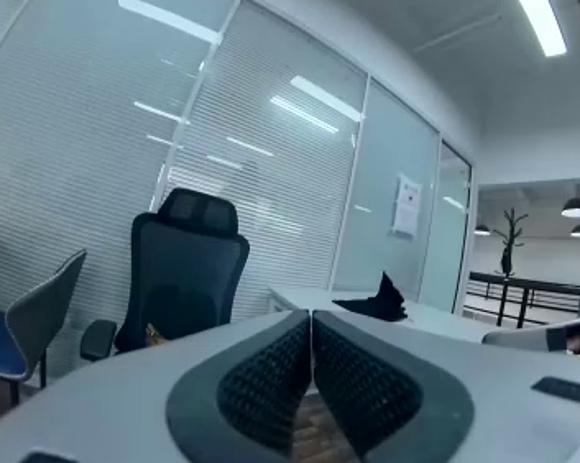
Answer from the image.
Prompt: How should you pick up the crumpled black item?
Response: pinch a raised fold and lift

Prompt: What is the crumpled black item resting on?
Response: a white table

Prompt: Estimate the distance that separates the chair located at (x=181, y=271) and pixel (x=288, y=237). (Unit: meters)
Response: 0.63 m

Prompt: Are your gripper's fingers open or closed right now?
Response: closed, with the tips together

